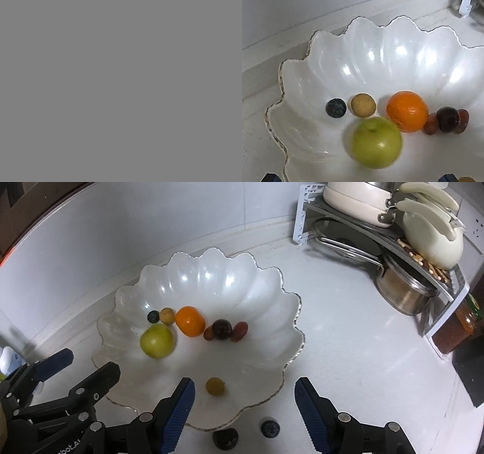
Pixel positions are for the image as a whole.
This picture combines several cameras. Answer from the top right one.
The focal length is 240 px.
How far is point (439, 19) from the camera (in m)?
0.46
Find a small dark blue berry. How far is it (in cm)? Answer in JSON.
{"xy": [335, 107], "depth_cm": 26.3}
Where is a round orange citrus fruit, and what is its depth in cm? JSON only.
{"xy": [407, 110], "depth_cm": 23.9}
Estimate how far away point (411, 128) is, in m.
0.25
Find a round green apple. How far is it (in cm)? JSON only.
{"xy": [377, 142], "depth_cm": 20.9}
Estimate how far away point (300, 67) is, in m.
0.24
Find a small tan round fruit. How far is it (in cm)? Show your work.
Position in the image: (363, 105)
Edge pixels: (349, 105), (376, 105)
Apparent size = 376 − 349 = 27 px
Real size ≈ 3.0 cm
Distance = focal length × real size / apparent size = 240 × 3.0 / 27 = 26.7 cm
